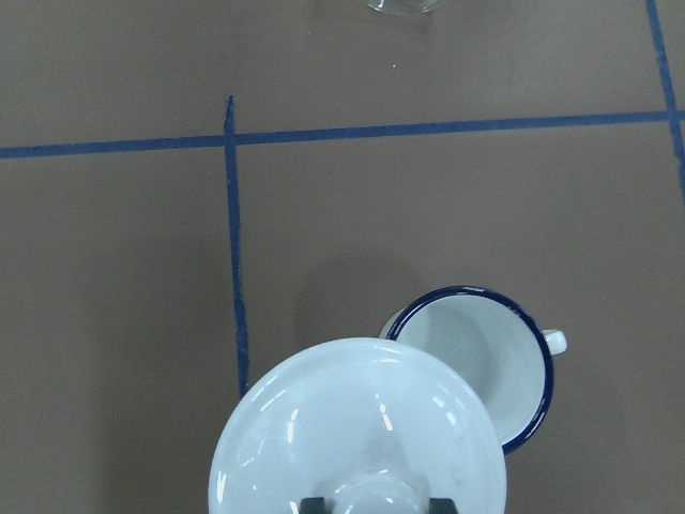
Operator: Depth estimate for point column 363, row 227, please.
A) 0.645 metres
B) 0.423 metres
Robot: B)
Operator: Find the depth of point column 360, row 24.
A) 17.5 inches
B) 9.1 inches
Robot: A)
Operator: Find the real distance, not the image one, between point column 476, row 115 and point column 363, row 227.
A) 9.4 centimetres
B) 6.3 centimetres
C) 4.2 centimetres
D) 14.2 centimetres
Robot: D)
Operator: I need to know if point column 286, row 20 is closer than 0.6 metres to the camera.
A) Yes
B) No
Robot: A)
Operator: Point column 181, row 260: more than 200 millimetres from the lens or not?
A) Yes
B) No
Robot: A)
